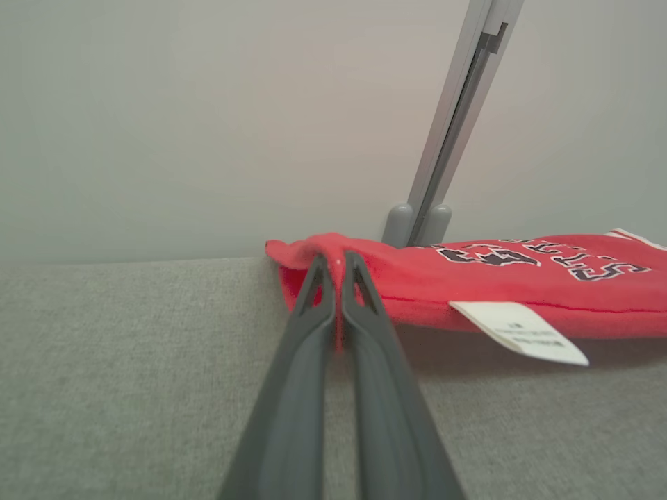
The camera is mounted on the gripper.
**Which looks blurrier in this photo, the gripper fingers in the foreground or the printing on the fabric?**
The gripper fingers in the foreground look blurrier.

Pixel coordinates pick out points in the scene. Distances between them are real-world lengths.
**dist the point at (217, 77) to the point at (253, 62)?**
45 millimetres

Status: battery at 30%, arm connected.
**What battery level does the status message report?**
The status message reports a battery level of 30%.

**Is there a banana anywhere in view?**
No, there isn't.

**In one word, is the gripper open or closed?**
Closed

